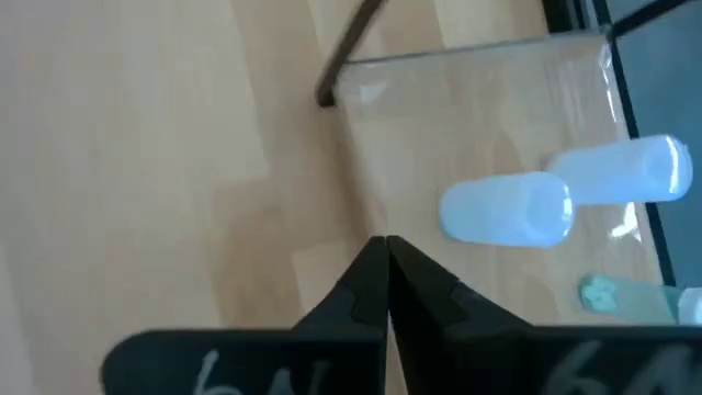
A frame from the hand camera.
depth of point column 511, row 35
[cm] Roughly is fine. 28
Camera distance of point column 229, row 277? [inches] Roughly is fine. 8
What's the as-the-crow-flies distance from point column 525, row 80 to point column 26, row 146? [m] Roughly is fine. 0.29
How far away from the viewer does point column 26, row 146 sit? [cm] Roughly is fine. 19
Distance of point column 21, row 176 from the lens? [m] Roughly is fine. 0.18
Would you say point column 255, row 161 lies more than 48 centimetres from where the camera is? nope
